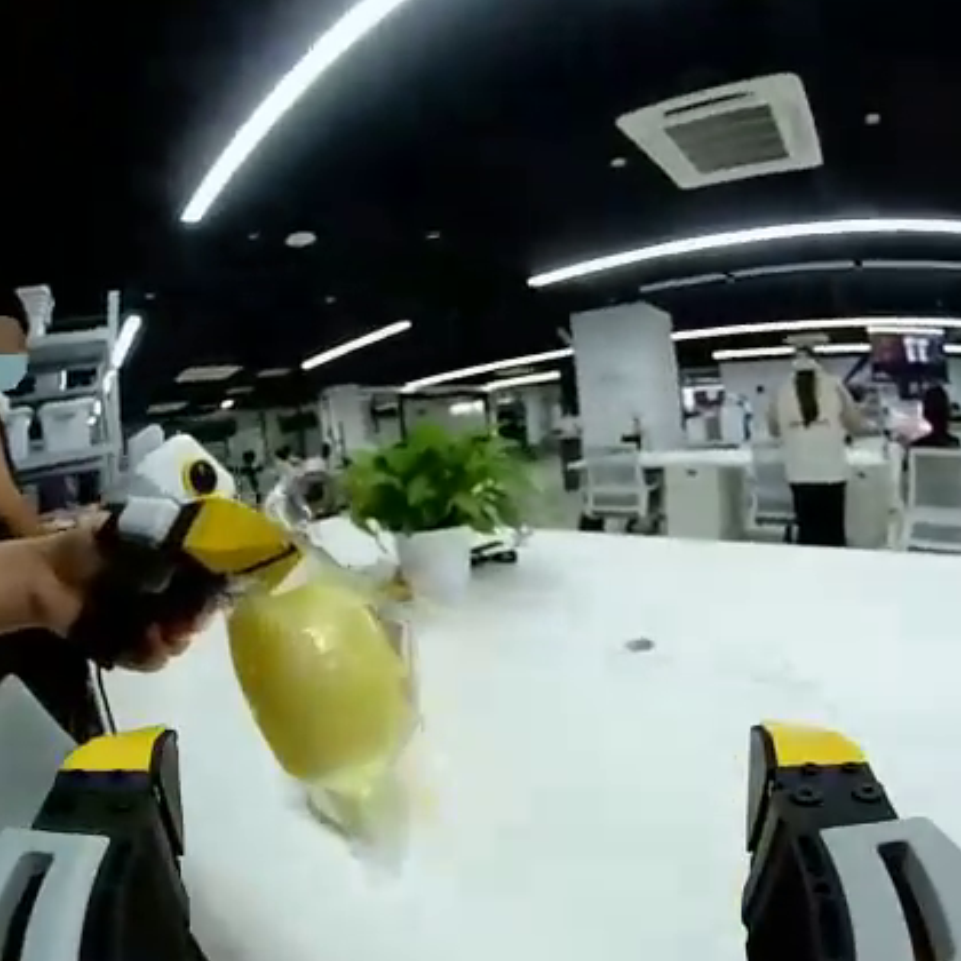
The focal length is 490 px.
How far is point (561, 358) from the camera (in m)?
5.457
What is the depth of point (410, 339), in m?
5.351
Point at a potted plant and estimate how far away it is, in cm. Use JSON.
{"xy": [440, 486], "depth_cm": 85.9}
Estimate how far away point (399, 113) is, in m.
1.858
